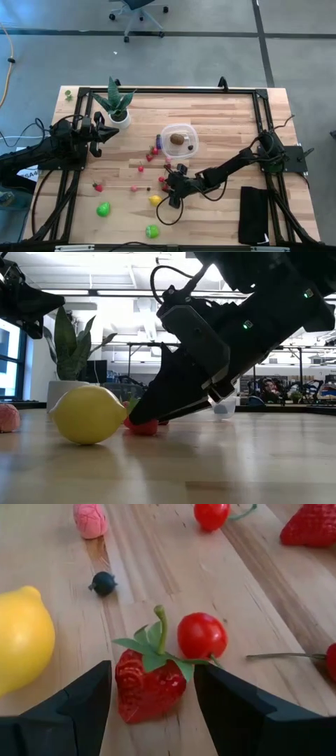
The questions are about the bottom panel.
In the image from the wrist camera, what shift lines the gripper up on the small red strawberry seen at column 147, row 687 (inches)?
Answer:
0.2 inches left / 0.1 inches down
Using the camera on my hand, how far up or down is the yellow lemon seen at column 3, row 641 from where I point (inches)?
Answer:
0.6 inches up
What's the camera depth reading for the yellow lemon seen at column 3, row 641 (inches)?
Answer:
3.9 inches
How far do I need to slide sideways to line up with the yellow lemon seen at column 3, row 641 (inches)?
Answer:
2.7 inches left
